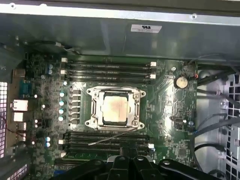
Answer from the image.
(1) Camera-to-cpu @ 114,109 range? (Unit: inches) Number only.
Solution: 10.1
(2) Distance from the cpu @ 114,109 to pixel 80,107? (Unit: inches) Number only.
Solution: 2.4
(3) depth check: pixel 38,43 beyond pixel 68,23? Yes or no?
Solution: yes
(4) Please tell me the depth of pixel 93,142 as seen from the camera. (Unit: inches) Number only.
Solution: 10.3
